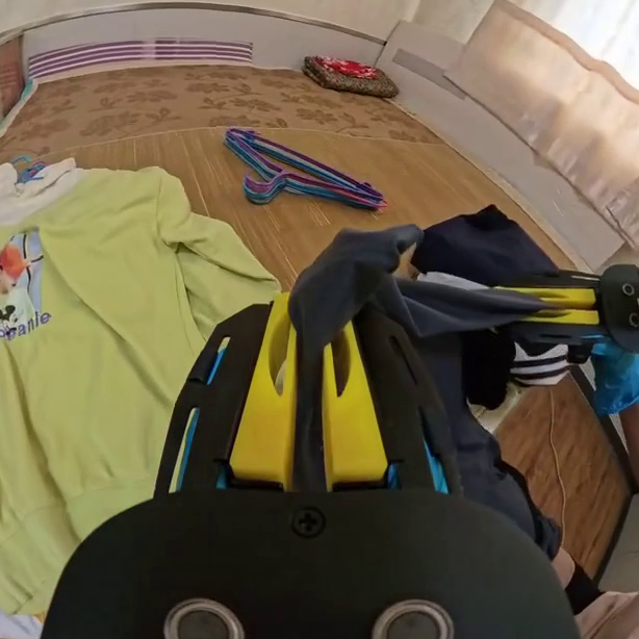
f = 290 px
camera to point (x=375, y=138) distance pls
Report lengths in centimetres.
98.5
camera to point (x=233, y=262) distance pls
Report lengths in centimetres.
41.7
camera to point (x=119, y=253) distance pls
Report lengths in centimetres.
32.5
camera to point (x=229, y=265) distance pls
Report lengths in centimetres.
41.1
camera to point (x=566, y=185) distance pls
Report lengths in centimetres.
97.0
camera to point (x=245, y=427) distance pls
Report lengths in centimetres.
7.2
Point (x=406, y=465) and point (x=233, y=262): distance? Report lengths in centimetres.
40.1
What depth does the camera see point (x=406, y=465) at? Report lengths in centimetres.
6.4
